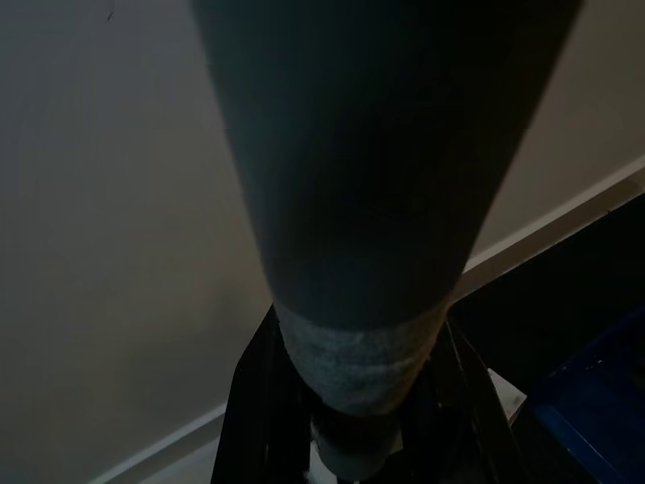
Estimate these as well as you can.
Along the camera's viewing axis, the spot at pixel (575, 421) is 62.3 centimeters out.
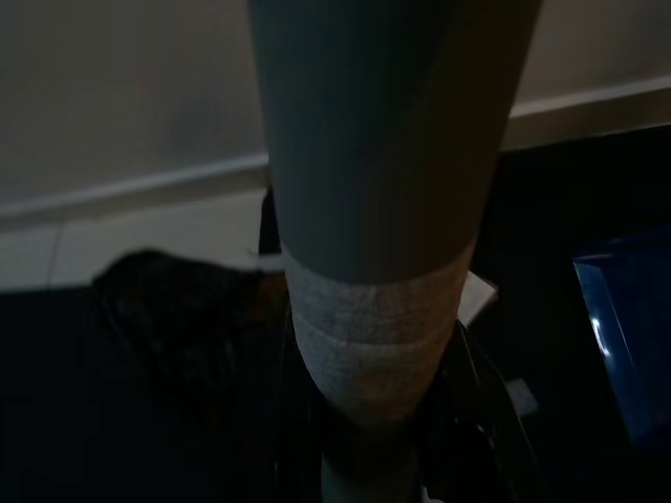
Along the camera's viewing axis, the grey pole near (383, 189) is 5.0 centimeters out.
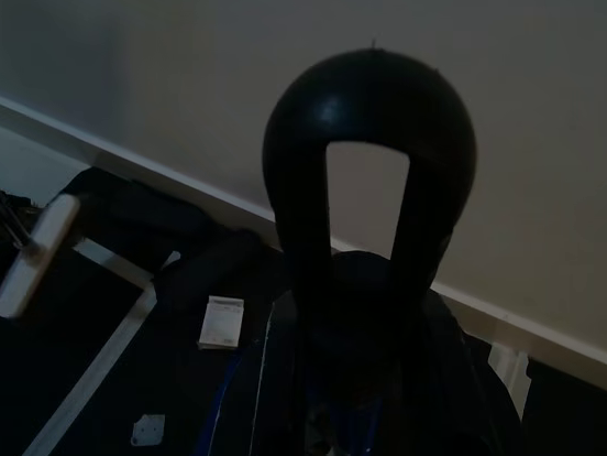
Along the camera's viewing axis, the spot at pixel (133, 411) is 67.1 centimeters out.
